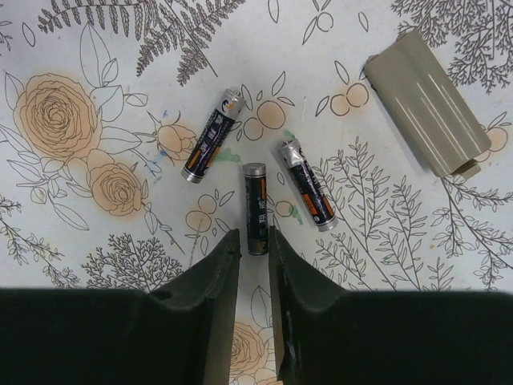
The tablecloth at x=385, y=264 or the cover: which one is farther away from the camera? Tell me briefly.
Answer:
The tablecloth, I'd say.
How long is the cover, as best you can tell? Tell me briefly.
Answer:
It's about 0.057 m long.
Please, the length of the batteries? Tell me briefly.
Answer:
Probably 0.044 m.
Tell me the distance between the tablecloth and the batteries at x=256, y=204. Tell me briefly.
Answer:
About 0.070 m.
